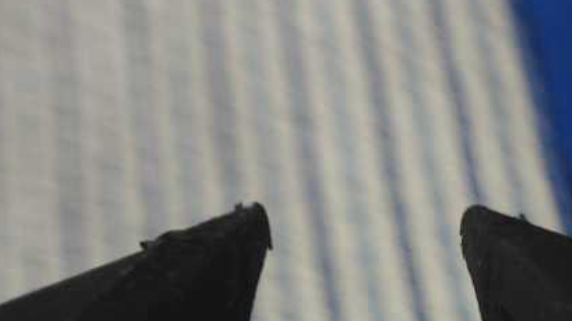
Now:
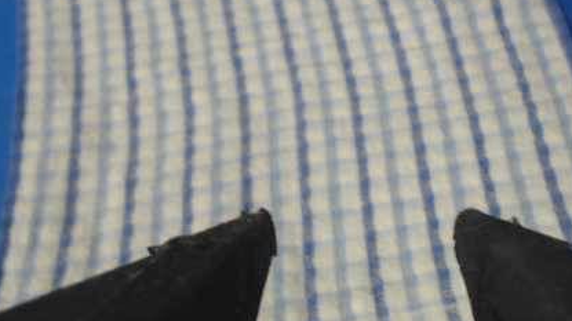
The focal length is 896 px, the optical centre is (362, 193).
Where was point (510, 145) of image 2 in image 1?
[441, 152]
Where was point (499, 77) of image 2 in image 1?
[426, 45]
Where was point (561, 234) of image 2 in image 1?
hidden
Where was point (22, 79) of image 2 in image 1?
out of view
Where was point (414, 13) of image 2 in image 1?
out of view
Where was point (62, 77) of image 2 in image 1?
out of view
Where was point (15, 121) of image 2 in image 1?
out of view
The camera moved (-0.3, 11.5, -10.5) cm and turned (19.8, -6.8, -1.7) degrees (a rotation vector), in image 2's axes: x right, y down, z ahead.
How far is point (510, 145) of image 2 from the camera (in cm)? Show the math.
Match in image 1: (441, 152)
Lens distortion: small
Corrected for the turn = (441, 152) rotated by (-19.8, 6.8, 1.7) degrees = (554, 477)
Shift in y = 477 - 145 = 332 px
Pixels from centre = 477 - 193 = 284 px
Depth = (focal length * move down - pixels from centre * move ahead) / shift = (896 * 11.5 - 284 * (-10.5)) / 332 = (10304 - (-2982)) / 332 = 13286 / 332 = 40.0 cm
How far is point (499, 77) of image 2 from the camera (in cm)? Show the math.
Match in image 1: (426, 45)
Lens distortion: small
Corrected for the turn = (426, 45) rotated by (-19.8, 6.8, 1.7) degrees = (536, 362)
Shift in y = 362 - 77 = 285 px
Pixels from centre = 362 - 193 = 169 px
Depth = (focal length * move down - pixels from centre * move ahead) / shift = (896 * 11.5 - 169 * (-10.5)) / 285 = (10304 - (-1774.5)) / 285 = 12078.5 / 285 = 42.4 cm
